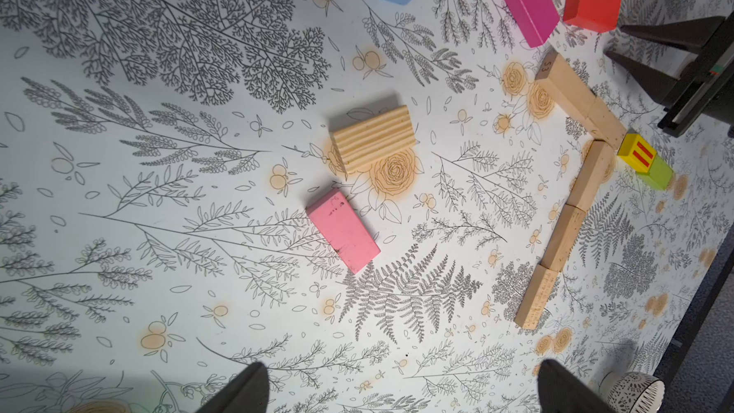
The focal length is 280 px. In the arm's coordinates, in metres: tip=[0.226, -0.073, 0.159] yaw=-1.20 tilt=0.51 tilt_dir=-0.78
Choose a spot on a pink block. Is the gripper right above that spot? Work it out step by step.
Pink block: at (333, 216)
Where the gripper would land: (316, 238)
Offset right in the image: about 0.012 m
Offset up in the image: about 0.019 m
Image right, in the arm's axes = (cos(yaw), sin(yaw)) = (cos(-1.20), sin(-1.20)) = (0.362, -0.932)
Image up, in the arm's axes = (-sin(yaw), cos(yaw)) = (0.932, 0.362)
Move = offset right * image right + offset up * image up = 0.012 * (0.362, -0.932) + 0.019 * (0.932, 0.362) = (0.022, -0.004) m
Goal = tip + move = (0.226, -0.073) + (0.022, -0.004) = (0.248, -0.077) m
Length of the move = sqrt(0.022^2 + (-0.004)^2) = 0.022 m
Lined up (within 0.02 m)? 0.022 >= 0.02, so no
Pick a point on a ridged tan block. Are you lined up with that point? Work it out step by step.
Ridged tan block: at (380, 135)
Where the gripper would land: (316, 238)
Offset right in the image: about 0.049 m
Offset up in the image: about 0.072 m
Image right, in the arm's axes = (cos(yaw), sin(yaw)) = (cos(-1.20), sin(-1.20)) = (0.362, -0.932)
Image up, in the arm's axes = (-sin(yaw), cos(yaw)) = (0.932, 0.362)
Move = offset right * image right + offset up * image up = 0.049 * (0.362, -0.932) + 0.072 * (0.932, 0.362) = (0.085, -0.020) m
Goal = tip + move = (0.226, -0.073) + (0.085, -0.020) = (0.311, -0.093) m
Length of the move = sqrt(0.085^2 + (-0.020)^2) = 0.087 m
Lined up (within 0.02 m)? 0.087 >= 0.02, so no
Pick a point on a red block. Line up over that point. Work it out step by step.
Red block: at (591, 12)
Where the gripper would land: (316, 238)
Offset right in the image: about 0.260 m
Offset up in the image: about 0.174 m
Image right, in the arm's axes = (cos(yaw), sin(yaw)) = (cos(-1.20), sin(-1.20)) = (0.362, -0.932)
Image up, in the arm's axes = (-sin(yaw), cos(yaw)) = (0.932, 0.362)
Move = offset right * image right + offset up * image up = 0.260 * (0.362, -0.932) + 0.174 * (0.932, 0.362) = (0.256, -0.179) m
Goal = tip + move = (0.226, -0.073) + (0.256, -0.179) = (0.482, -0.252) m
Length of the move = sqrt(0.256^2 + (-0.179)^2) = 0.312 m
Lined up to begin with (within 0.02 m)? 0.312 >= 0.02, so no
